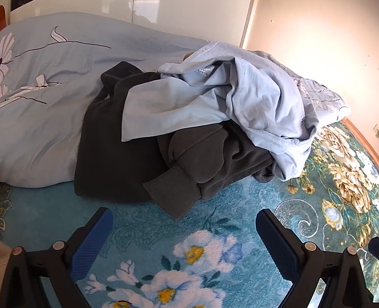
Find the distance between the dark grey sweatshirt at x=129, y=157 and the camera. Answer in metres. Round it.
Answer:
~0.26 m
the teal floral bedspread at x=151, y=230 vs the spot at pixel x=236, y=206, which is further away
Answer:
The spot at pixel x=236, y=206
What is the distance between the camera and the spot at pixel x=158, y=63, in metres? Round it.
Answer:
~0.65 m
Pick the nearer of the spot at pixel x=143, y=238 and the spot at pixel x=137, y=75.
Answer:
The spot at pixel x=143, y=238
